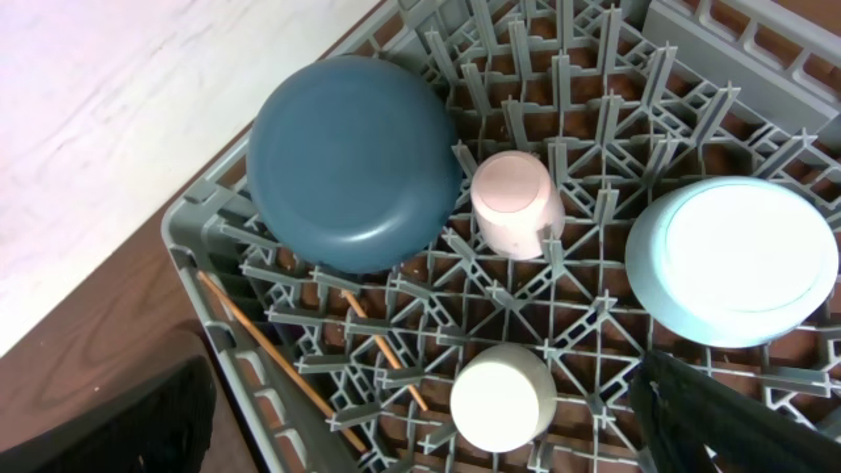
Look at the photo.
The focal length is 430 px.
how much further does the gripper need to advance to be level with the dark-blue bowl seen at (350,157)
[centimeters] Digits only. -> 27.5
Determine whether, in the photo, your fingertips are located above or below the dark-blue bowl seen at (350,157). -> below
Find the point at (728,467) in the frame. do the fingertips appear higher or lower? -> higher
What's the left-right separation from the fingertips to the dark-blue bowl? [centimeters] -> left by 5.7
